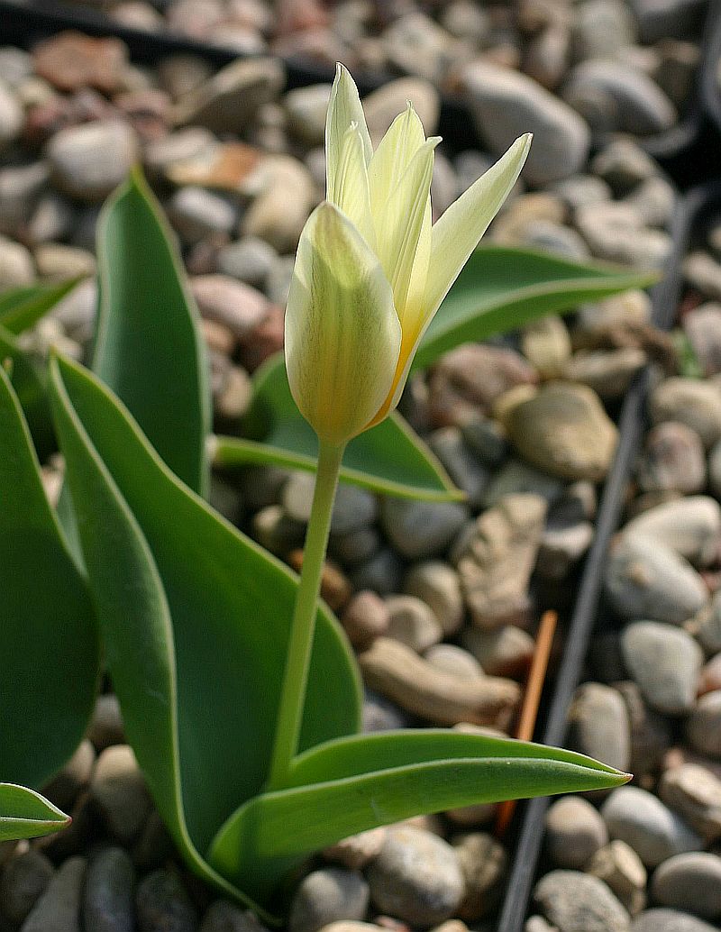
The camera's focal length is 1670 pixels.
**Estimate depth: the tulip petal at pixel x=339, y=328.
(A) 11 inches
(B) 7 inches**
(A)

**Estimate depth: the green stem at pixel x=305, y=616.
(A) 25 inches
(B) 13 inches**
(B)

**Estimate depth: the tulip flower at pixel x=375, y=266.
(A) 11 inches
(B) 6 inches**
(A)

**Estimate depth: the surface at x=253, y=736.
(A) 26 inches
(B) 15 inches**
(B)

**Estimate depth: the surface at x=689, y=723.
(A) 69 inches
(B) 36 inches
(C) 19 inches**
(C)

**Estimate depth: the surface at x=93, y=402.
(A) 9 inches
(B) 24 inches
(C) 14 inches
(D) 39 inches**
(C)

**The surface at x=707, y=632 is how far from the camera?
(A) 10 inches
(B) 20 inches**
(B)

